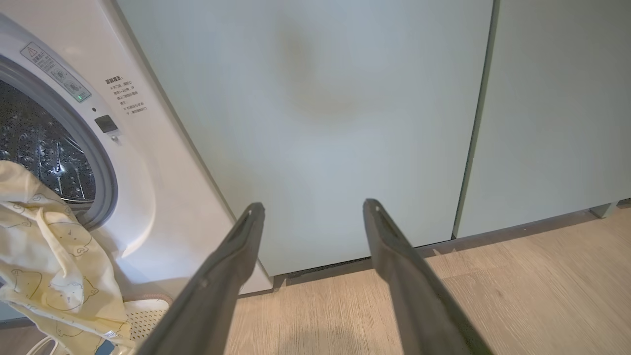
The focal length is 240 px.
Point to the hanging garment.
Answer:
(44,257)

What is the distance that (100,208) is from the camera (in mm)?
415

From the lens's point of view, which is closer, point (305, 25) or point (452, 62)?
point (305, 25)

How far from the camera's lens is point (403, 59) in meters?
0.30

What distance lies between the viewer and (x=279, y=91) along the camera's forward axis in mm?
309

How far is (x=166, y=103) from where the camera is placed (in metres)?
0.31

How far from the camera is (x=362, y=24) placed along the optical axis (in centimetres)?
27.4

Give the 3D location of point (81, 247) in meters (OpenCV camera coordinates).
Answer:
(-0.429, 0.127, 0.422)

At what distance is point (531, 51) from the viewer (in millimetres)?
304

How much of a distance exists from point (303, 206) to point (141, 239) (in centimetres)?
31.7

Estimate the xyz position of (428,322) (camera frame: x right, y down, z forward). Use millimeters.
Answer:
(30, 38, 63)

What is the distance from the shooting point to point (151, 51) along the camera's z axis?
0.875ft

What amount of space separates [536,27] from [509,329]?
20.43 inches

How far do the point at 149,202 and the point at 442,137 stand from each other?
0.49 meters

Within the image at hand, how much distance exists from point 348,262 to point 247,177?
12.68 inches

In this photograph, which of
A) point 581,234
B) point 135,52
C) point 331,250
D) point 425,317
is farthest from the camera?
point 581,234

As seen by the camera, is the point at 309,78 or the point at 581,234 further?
the point at 581,234

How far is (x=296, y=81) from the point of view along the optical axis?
0.996 ft
